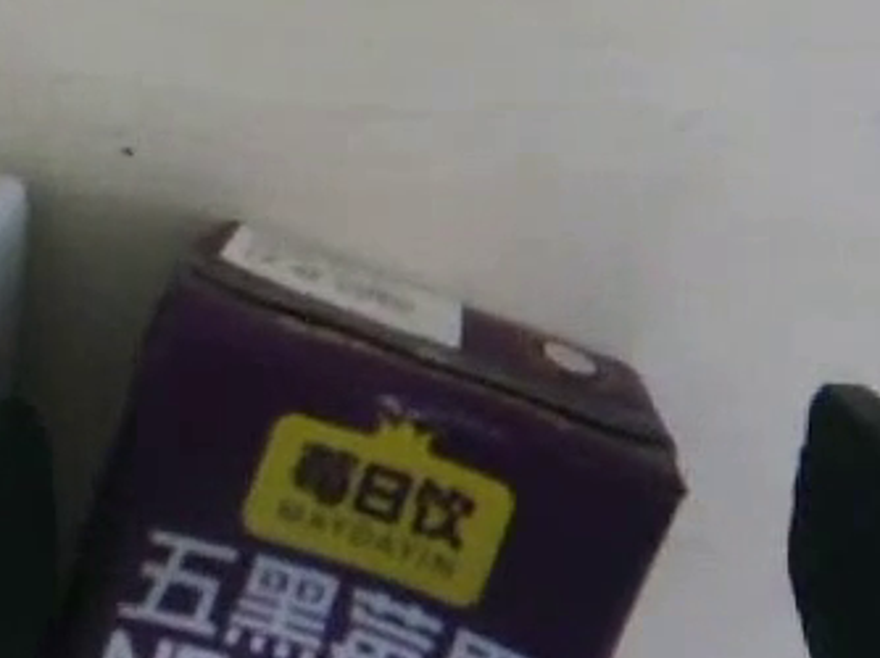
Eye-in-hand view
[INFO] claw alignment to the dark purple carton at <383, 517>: 0.3 cm left / 0.0 cm down
